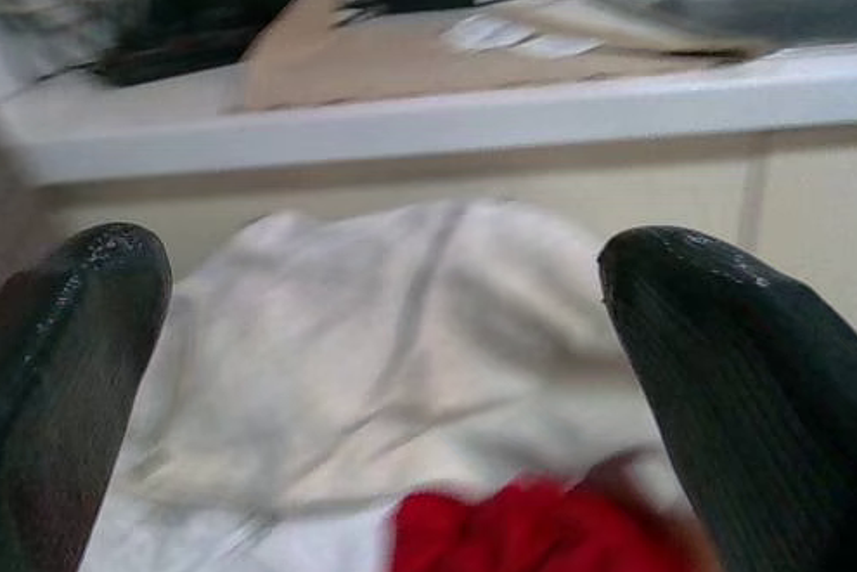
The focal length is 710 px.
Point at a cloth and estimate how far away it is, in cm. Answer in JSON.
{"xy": [544, 541], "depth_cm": 33.3}
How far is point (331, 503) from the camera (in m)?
0.370
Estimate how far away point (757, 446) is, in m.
0.068
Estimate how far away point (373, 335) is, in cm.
41.7
